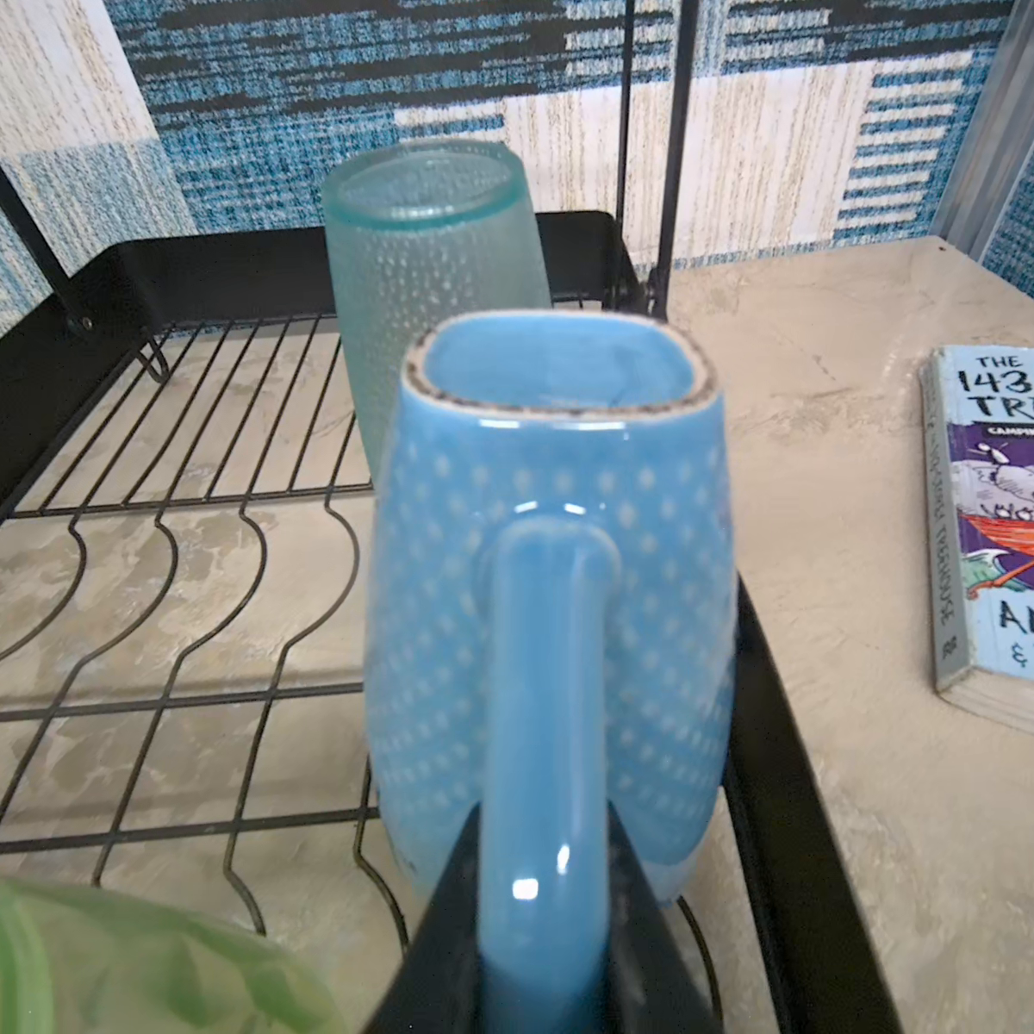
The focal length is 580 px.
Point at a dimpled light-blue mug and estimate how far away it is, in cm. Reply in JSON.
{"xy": [520, 457], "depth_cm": 8.7}
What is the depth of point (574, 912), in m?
0.07
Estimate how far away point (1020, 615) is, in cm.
20.0
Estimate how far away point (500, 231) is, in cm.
15.9
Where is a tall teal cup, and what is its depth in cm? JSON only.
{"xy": [427, 213], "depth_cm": 15.1}
